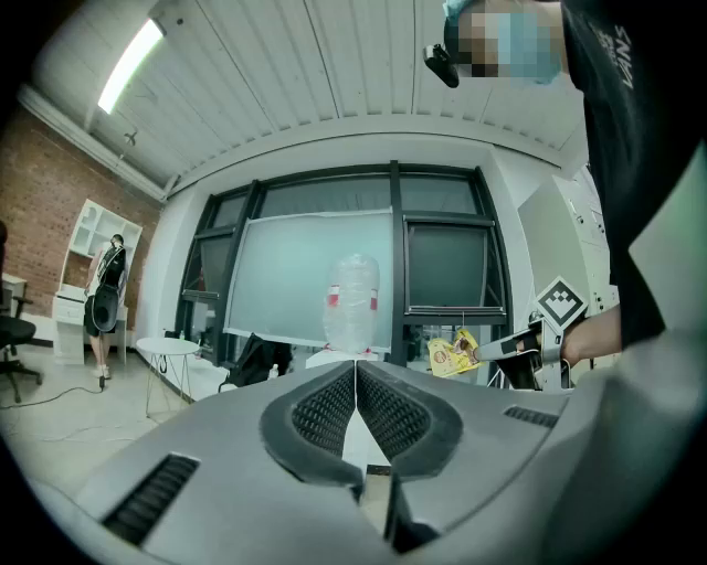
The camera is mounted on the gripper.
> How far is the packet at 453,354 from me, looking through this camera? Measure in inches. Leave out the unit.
10.3
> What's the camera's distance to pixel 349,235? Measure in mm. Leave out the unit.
1596
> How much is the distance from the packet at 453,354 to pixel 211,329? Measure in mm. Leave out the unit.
2442
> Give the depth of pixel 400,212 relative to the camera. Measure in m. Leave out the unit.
1.457
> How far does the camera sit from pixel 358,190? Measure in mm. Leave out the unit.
1815
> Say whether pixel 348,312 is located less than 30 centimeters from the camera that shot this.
nope
